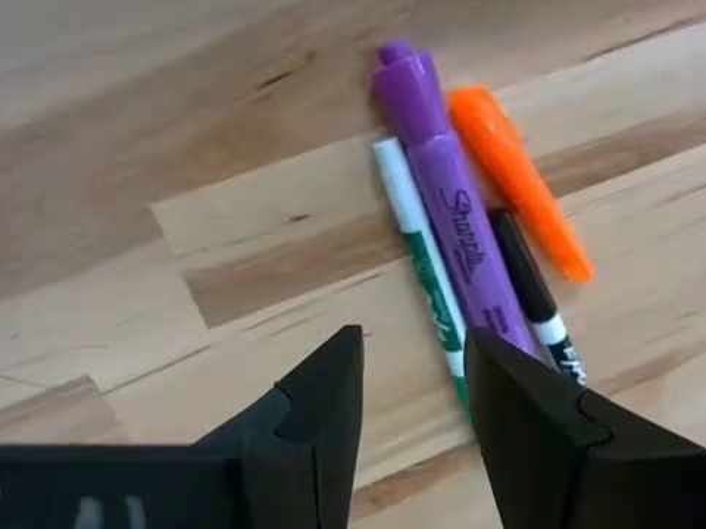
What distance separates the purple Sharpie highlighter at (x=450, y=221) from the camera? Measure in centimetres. Close to 15.1 cm.
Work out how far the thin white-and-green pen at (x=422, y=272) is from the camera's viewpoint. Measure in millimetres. Its depth is about 164 mm.
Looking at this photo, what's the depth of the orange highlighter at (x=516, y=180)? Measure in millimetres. The orange highlighter at (x=516, y=180) sits about 158 mm away.
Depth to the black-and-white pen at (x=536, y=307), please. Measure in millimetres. Around 174 mm.
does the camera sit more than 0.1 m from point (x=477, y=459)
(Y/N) Y
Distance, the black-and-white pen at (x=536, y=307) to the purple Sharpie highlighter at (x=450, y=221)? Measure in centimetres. roughly 5.2 cm
